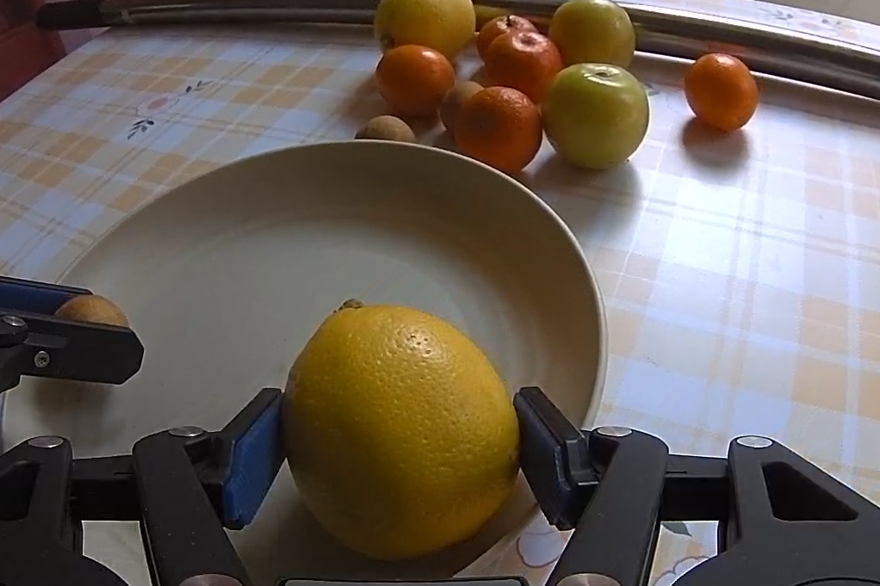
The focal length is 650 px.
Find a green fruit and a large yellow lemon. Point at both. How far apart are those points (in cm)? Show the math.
Green fruit: pixel (595, 109), depth ≈ 24.9 cm
Large yellow lemon: pixel (399, 421), depth ≈ 11.4 cm
Difference across the image ≈ 11.8 cm
Depth difference = 24.9 - 11.4 = 13.5 cm
Straight-line distance = √(difference across the image² + depth difference²) = √(11.8² + 13.5²) = 17.9 cm
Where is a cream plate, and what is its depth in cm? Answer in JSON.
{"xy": [232, 268], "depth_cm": 25.2}
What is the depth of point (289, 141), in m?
0.328
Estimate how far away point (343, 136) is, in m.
0.322
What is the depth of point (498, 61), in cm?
30.6
